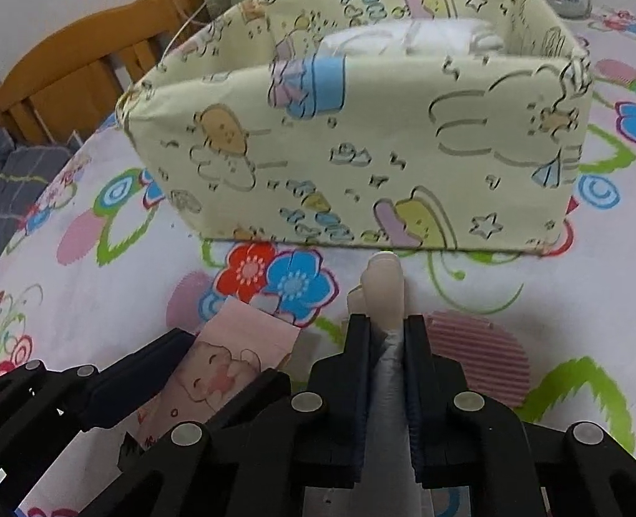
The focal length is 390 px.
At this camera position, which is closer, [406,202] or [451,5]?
[406,202]

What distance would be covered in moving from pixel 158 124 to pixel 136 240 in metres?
0.123

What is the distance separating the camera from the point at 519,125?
0.107 metres

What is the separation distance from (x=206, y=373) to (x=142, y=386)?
0.086 feet

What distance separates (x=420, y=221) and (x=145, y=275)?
166 mm

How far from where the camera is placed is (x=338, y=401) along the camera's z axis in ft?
0.271

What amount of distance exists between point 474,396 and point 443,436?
0.012 m

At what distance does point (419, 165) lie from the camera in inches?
5.28

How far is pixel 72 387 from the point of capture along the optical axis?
10.9 centimetres

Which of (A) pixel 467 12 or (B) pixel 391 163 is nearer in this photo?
(B) pixel 391 163

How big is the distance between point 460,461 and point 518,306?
10.4 centimetres

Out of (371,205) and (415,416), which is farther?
(371,205)

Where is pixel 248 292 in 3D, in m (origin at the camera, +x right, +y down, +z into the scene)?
(-0.035, 0.017, 0.192)

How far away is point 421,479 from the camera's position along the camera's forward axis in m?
0.067

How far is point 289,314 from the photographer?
17.7cm

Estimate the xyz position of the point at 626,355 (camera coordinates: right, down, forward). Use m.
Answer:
(0.124, 0.044, 0.117)

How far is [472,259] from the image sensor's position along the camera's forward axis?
16.9 centimetres

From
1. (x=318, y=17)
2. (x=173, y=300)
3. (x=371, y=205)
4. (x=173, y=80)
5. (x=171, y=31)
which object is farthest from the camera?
(x=171, y=31)

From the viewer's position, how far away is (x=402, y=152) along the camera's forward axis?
5.18 inches

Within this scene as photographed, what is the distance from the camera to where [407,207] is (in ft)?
0.503

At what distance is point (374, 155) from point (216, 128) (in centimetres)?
6.2

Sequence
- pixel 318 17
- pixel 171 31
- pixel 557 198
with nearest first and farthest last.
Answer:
pixel 557 198, pixel 318 17, pixel 171 31

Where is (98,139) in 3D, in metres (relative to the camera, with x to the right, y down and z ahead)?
(-0.269, -0.133, 0.391)
